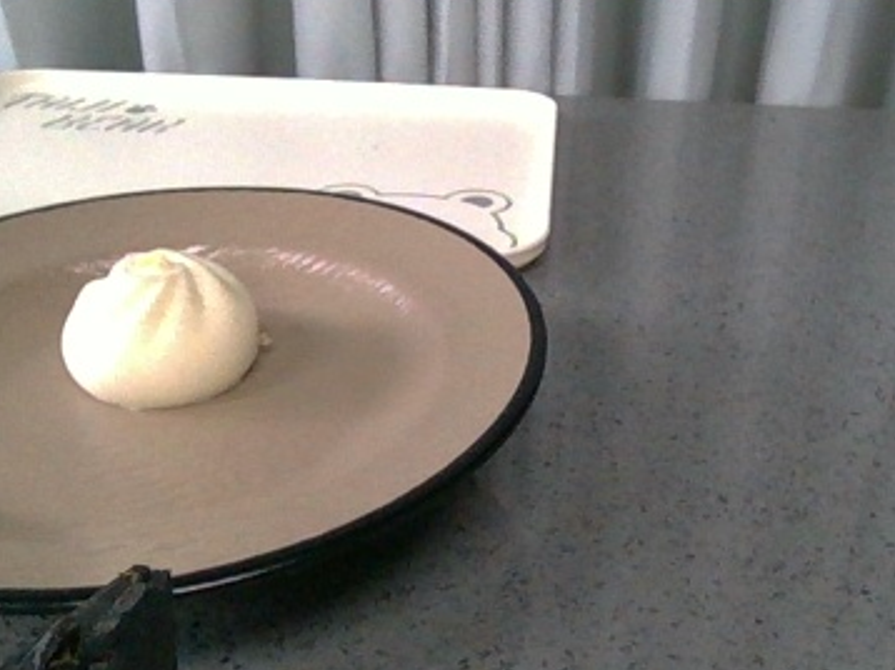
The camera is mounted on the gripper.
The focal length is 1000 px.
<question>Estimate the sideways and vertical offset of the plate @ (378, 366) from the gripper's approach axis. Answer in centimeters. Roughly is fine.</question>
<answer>You'd move 4 cm left and 9 cm down.</answer>
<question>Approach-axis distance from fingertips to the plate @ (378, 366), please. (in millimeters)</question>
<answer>Close to 198 mm.</answer>
